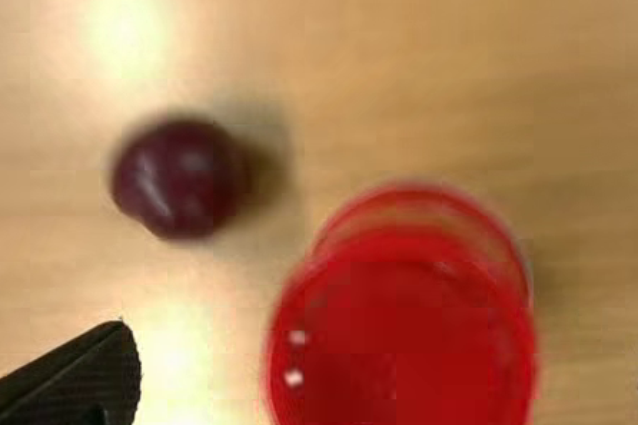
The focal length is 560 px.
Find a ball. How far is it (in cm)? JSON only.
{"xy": [178, 176], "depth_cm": 20.6}
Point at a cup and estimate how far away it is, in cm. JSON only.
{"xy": [404, 354], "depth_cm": 11.8}
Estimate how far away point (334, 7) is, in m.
0.251
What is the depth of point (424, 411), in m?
0.118
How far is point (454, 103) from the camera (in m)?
0.242
